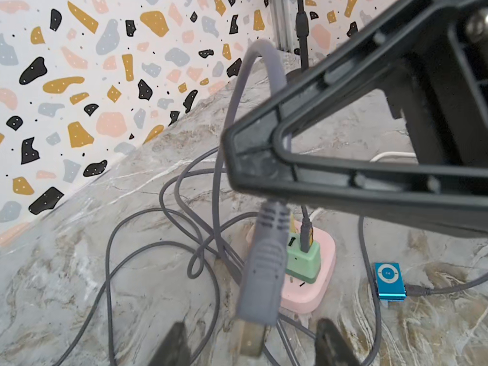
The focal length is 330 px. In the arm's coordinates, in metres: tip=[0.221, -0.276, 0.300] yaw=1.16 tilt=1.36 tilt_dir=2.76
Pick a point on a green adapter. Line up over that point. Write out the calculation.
Green adapter: at (301, 264)
Going straight down, the gripper lands at: (250, 337)
Error right in the picture ~ 0.018 m
Error up in the picture ~ 0.161 m
Picture right, in the arm's axes = (cos(yaw), sin(yaw)) = (cos(1.16), sin(1.16)) = (0.399, 0.917)
Picture up, in the arm's axes = (-sin(yaw), cos(yaw)) = (-0.917, 0.399)
Move = error right * picture right + error up * picture up = 0.018 * (0.399, 0.917) + 0.161 * (-0.917, 0.399) = (-0.140, 0.081) m
New position = tip + move = (0.221, -0.276) + (-0.140, 0.081) = (0.081, -0.195) m
Distance to move = sqrt((-0.140)**2 + 0.081**2) = 0.162 m
Lined up already (within 0.02 m)? 0.162 >= 0.02, so no
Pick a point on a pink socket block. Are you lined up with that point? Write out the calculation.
Pink socket block: at (318, 293)
Going straight down, the gripper lands at: (250, 337)
Error right in the picture ~ 0.034 m
Error up in the picture ~ 0.150 m
Picture right, in the arm's axes = (cos(yaw), sin(yaw)) = (cos(1.16), sin(1.16)) = (0.399, 0.917)
Picture up, in the arm's axes = (-sin(yaw), cos(yaw)) = (-0.917, 0.399)
Move = error right * picture right + error up * picture up = 0.034 * (0.399, 0.917) + 0.150 * (-0.917, 0.399) = (-0.124, 0.091) m
New position = tip + move = (0.221, -0.276) + (-0.124, 0.091) = (0.097, -0.185) m
Distance to move = sqrt((-0.124)**2 + 0.091**2) = 0.154 m
Lined up (within 0.02 m)? 0.154 >= 0.02, so no
